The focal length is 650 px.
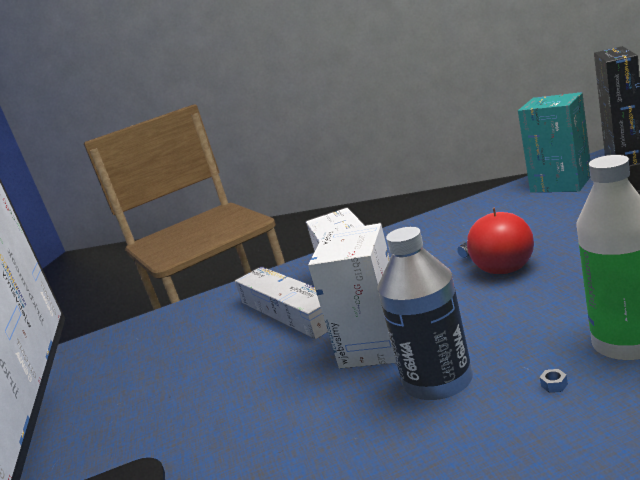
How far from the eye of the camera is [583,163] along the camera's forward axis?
94.5 centimetres

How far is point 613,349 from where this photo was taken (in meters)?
0.574

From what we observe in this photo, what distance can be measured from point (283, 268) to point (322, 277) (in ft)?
1.093

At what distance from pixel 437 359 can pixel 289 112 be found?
9.726 feet

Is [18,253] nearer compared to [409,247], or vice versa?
[409,247]

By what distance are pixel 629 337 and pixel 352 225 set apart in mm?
353

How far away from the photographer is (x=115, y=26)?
11.313ft

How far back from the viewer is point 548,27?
2961mm

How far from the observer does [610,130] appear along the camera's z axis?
0.932 m

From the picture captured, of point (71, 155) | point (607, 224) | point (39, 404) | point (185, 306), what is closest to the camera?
point (607, 224)

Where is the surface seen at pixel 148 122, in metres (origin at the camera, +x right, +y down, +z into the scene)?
(-0.604, -0.414, 2.282)

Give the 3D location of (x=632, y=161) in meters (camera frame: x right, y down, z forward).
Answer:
(0.447, -0.112, 0.927)

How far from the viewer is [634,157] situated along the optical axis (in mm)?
924

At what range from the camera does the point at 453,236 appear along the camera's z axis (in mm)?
909

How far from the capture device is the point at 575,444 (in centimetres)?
49.7

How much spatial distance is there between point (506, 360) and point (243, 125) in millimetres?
3047

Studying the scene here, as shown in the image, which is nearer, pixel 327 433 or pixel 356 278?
pixel 327 433
